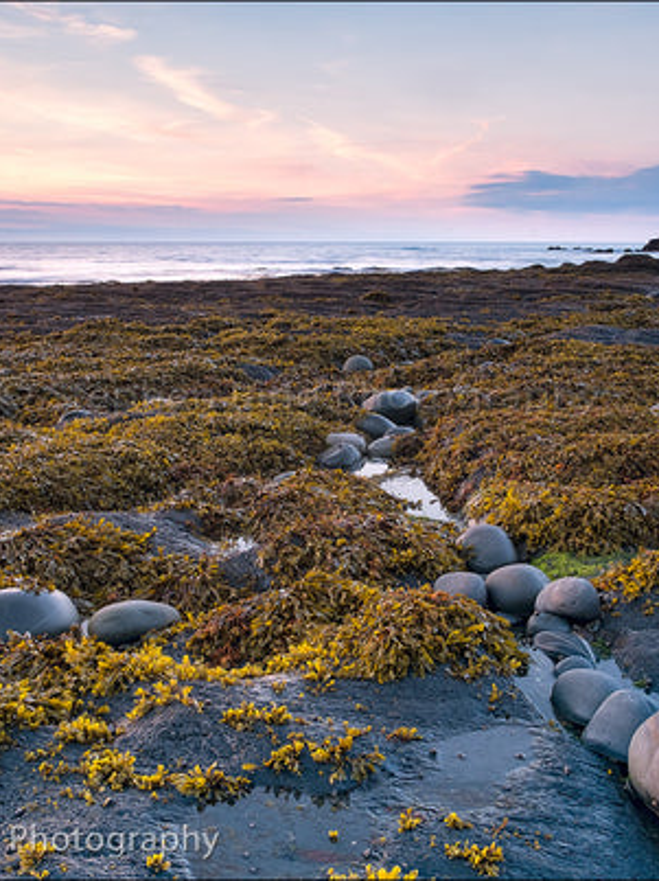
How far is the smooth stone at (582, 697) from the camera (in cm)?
309.0
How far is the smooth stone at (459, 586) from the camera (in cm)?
412.1
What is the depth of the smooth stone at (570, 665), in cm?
343.2
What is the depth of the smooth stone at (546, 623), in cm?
385.5
